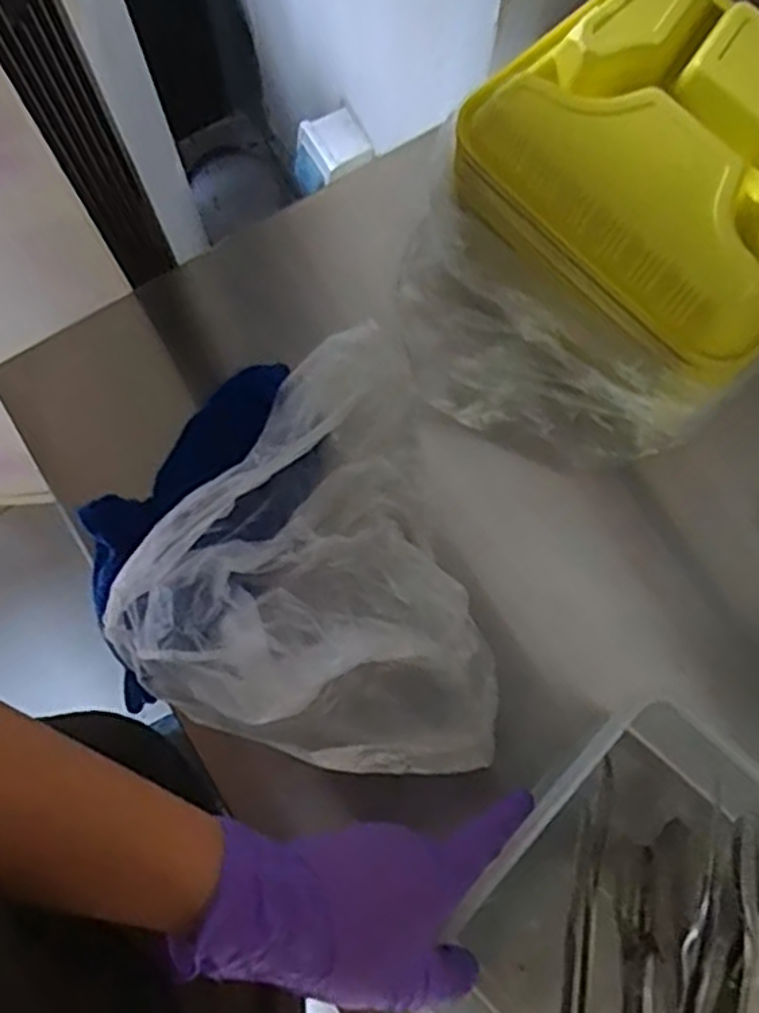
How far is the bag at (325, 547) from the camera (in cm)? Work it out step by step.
Edge pixels: (365, 322), (362, 774)
True size ≈ 26.2 cm
Size in the image = √((365 - 362)² + (774 - 322)²) = 452 px
Focal length ≈ 800 px
Depth = focal length × true size / size in the image = 800 × 26.2 / 452 = 46.4 cm
